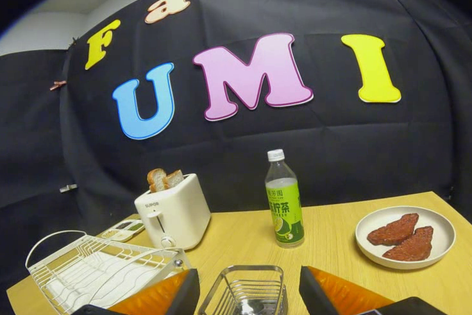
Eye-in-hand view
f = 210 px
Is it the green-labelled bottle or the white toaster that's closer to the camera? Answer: green-labelled bottle
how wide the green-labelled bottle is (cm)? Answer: 5.7
